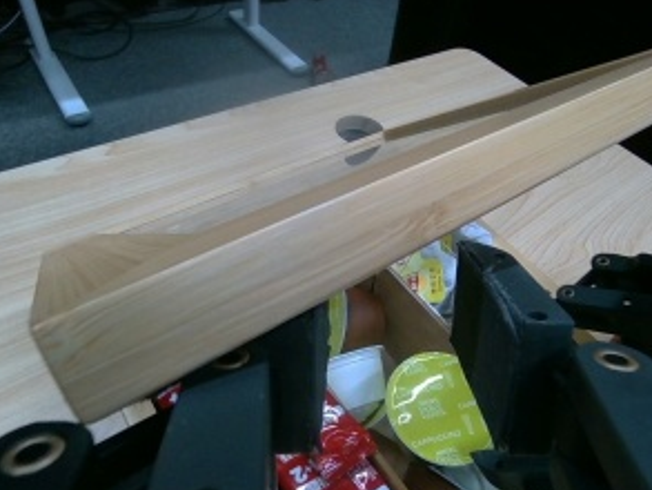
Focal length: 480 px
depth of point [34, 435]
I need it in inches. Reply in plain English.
Its depth is about 2.3 inches.
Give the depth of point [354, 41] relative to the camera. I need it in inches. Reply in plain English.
About 86.6 inches.
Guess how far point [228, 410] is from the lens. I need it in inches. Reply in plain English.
Approximately 2.4 inches.
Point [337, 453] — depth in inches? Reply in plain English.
Somewhere near 7.6 inches.
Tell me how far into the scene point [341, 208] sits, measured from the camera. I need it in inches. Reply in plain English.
2.9 inches from the camera.
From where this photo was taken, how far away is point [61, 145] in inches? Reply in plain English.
It's about 57.5 inches away.
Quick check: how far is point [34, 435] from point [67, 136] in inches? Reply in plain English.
roughly 65.0 inches
